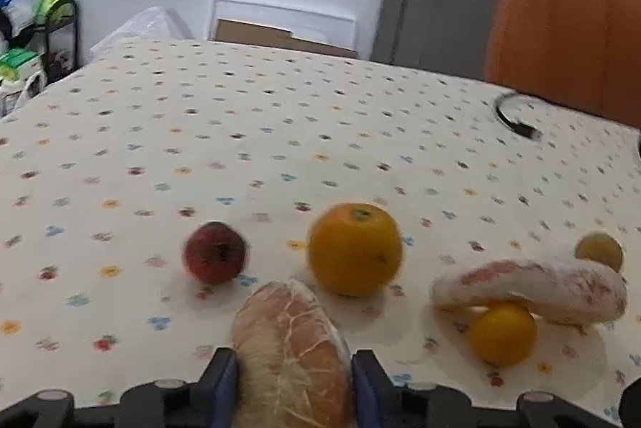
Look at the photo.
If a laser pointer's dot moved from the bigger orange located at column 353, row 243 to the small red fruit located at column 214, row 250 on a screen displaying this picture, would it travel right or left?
Left.
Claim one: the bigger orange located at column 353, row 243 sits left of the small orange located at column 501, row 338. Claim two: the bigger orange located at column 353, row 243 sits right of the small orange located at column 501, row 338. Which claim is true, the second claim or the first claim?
The first claim.
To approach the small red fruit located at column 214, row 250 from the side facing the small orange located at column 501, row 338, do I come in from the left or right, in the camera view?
Right.
